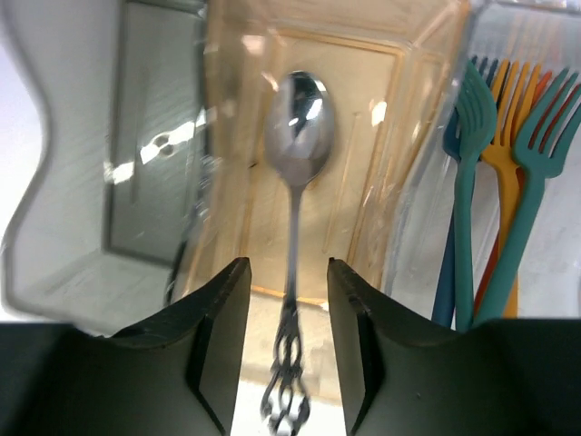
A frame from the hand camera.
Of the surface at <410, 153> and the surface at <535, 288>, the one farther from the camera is the surface at <535, 288>.
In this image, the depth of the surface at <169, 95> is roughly 19.0 cm.
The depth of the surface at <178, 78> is 18.7 cm.
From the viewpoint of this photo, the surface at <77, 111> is 19.9 cm away.
